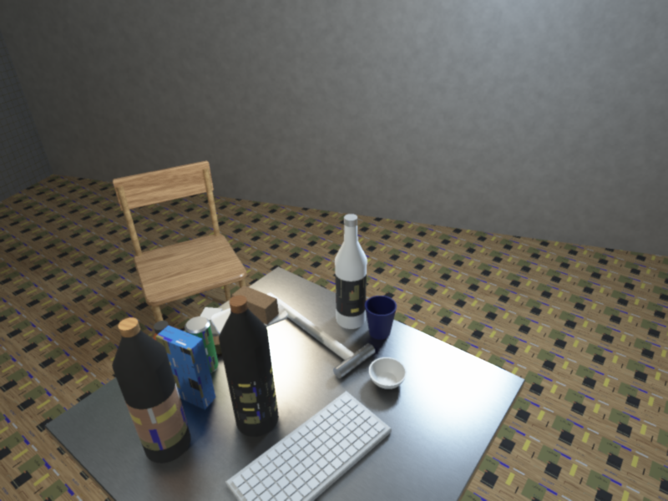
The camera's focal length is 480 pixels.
**Question:** Find the depth of the bottle located at (351, 278). Use centimetres.
**Answer:** About 112.8 centimeters

**Question:** What's the depth to the bowl located at (387, 372), in centimetres?
**Answer:** About 108.5 centimeters

**Question:** How much distance separates the camera from the cup located at (380, 322), in centimetres?
**Answer:** About 114.0 centimeters

**Question:** Say the depth of pixel (305, 403). Use centimetres.
**Answer:** About 102.2 centimeters

**Question:** Okay, pixel (503, 397) versus pixel (565, 356): which one's closer to the camera?
**Answer:** Pixel (503, 397)

**Question:** Quick one: depth of pixel (254, 473), in centimetres?
**Answer:** About 87.6 centimeters

